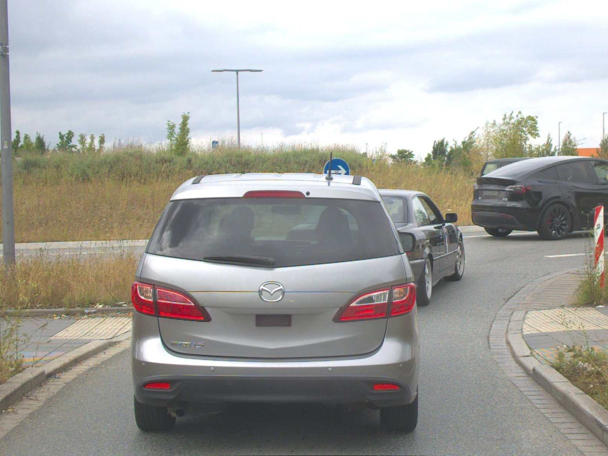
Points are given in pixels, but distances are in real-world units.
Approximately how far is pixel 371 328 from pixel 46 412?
270cm

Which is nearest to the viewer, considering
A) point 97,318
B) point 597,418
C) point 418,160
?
point 597,418

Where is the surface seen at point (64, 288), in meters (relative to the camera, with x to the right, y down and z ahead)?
(-2.77, 0.70, 15.11)

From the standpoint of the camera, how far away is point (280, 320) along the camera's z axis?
7515 mm

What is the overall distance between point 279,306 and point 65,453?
149 cm

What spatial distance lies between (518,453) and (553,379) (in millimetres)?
2291

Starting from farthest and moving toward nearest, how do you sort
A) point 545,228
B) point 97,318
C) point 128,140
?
point 128,140
point 545,228
point 97,318

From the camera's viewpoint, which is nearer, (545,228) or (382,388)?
(382,388)

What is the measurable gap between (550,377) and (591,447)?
209 centimetres

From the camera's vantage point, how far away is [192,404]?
7298mm

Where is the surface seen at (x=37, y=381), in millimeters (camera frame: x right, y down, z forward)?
(-1955, 1115, 9564)

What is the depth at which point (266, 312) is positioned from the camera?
7.24 meters

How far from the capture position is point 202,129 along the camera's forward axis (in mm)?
37292

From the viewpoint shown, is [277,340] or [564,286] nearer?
[277,340]

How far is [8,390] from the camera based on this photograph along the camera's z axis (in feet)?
29.7

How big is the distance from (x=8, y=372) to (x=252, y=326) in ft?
9.02

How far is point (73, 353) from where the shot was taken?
11.3 meters

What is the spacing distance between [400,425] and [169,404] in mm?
1299

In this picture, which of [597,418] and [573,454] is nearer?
[573,454]

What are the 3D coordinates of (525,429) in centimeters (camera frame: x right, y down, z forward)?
(141, 127, 826)

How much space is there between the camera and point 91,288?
1514 centimetres

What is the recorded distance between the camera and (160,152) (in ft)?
114

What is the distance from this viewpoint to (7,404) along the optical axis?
8.64 meters
